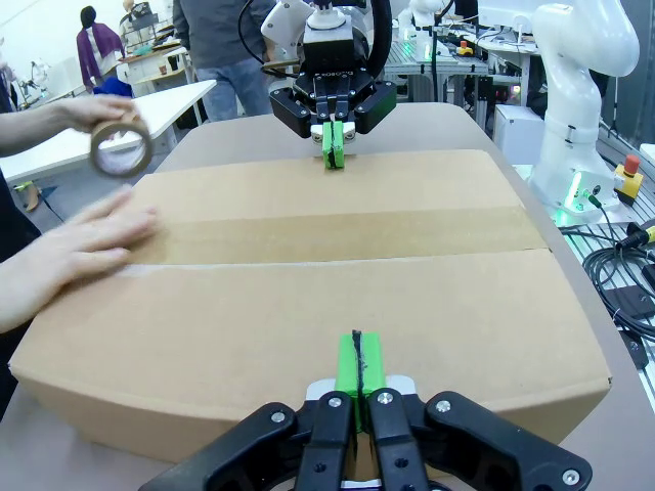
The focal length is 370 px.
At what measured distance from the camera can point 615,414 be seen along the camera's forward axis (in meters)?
0.207

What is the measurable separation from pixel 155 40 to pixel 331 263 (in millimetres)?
4932

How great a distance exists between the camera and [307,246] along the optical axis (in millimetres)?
239

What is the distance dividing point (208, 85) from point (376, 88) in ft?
3.507

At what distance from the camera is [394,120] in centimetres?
67.0

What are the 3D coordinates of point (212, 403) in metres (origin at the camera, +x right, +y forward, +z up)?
(-0.049, 0.147, -0.067)

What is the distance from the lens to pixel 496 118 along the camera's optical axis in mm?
1900

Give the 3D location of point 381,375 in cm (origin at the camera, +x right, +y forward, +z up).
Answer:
(1.8, 11.6, -4.1)

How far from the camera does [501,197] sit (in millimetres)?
257

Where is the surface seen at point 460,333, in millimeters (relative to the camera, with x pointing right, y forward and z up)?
(63, 164, -40)

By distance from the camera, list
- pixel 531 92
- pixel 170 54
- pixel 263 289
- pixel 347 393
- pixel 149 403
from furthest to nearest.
pixel 170 54 > pixel 531 92 > pixel 263 289 > pixel 149 403 > pixel 347 393

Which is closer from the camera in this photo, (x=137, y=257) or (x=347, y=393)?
(x=347, y=393)

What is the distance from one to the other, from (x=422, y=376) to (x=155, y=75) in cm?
414.6

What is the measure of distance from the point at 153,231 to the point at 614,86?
161.35 inches

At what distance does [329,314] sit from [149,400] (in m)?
0.099

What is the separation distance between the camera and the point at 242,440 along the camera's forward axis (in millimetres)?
89

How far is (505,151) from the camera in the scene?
1800mm

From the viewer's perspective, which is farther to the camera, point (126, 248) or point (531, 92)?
point (531, 92)

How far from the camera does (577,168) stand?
57.5cm

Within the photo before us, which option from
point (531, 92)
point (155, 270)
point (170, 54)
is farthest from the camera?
point (170, 54)

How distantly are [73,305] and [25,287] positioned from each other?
43 millimetres

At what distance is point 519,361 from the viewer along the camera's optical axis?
14.6 cm

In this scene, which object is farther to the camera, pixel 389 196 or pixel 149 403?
pixel 389 196
